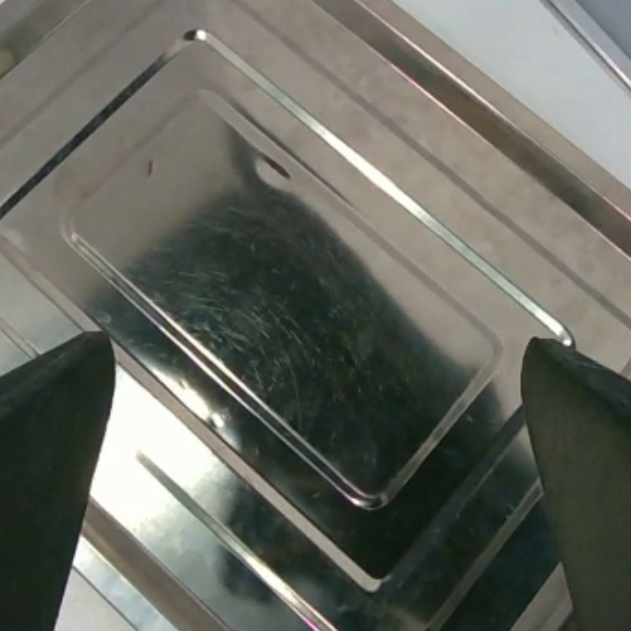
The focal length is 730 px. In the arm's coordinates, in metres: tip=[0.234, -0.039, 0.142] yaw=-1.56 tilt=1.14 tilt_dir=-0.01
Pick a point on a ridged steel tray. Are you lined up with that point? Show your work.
Ridged steel tray: pixel (197, 149)
Where the gripper would land if it went straight down: (305, 406)
Error right in the picture ≈ -0.048 m
Error up in the picture ≈ 0.109 m
Picture right, in the arm's axes = (cos(yaw), sin(yaw)) = (cos(-1.56), sin(-1.56)) = (0.011, -1.000)
Picture up, in the arm's axes = (-sin(yaw), cos(yaw)) = (1.000, 0.011)
Move = error right × picture right + error up × picture up = -0.048 × (0.011, -1.000) + 0.109 × (1.000, 0.011) = (0.108, 0.049) m
New position = tip + move = (0.234, -0.039) + (0.108, 0.049) = (0.342, 0.010) m
Length of the move = √(0.108² + 0.049²) = 0.119 m
Lined up (within 0.02 m)? 0.119 ≥ 0.02, so no
